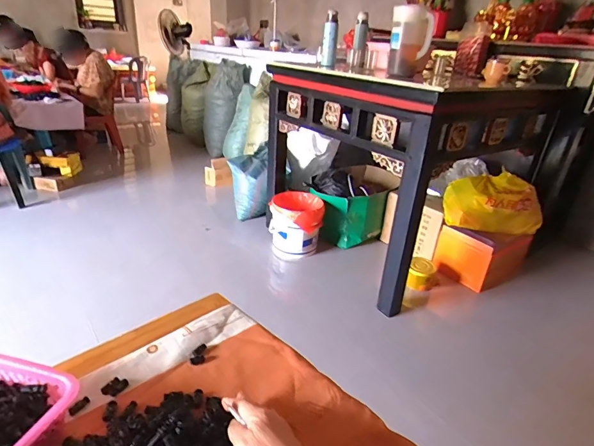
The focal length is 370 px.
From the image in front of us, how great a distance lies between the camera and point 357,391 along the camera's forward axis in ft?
5.49

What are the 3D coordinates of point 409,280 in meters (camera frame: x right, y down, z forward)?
(0.521, 0.264, 1.722)

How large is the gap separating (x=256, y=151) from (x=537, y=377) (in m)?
1.98

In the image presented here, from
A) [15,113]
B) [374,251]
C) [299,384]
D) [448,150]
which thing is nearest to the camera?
[299,384]

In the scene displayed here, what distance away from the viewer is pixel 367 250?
1993 millimetres

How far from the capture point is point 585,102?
161.2cm

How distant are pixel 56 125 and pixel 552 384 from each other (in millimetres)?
3057

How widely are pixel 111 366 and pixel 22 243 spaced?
188.3 centimetres

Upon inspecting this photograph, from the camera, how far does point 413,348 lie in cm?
187.8

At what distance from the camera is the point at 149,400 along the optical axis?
54.3 centimetres

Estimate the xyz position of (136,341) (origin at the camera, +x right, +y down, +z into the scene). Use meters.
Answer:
(-0.283, 0.208, 0.658)

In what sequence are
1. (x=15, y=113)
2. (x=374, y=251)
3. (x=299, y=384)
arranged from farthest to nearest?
(x=15, y=113) → (x=374, y=251) → (x=299, y=384)

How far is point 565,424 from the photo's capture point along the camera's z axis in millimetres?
1618

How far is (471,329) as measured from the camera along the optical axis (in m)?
1.84

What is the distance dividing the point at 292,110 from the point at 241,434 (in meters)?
1.51

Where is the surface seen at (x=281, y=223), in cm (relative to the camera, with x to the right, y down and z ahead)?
(-7.5, 0.5, 186.0)

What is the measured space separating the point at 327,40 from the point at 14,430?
65.88 inches

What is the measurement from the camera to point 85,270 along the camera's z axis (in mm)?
2006

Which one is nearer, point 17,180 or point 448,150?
point 448,150

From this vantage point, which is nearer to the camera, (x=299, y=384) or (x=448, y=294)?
(x=299, y=384)

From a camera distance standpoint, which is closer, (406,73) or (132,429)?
(132,429)

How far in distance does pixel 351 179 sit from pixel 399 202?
608 mm

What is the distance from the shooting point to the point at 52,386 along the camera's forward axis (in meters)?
0.49
